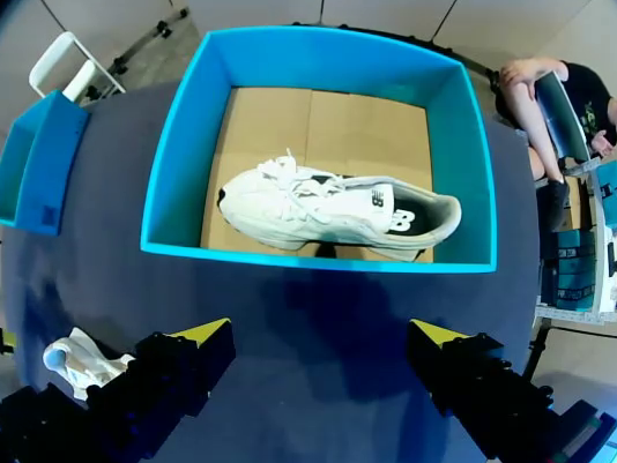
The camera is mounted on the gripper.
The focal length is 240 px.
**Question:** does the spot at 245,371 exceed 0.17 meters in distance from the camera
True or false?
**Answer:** true

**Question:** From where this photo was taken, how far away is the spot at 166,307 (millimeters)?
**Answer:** Its depth is about 325 millimeters.

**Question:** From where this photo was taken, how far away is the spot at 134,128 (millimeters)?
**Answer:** Depth: 360 millimeters.

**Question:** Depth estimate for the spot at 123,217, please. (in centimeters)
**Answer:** About 33.9 centimeters from the camera.

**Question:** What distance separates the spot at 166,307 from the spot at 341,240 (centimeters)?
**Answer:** Just about 28.9 centimeters.

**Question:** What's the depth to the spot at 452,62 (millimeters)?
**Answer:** Roughly 244 millimeters from the viewpoint.

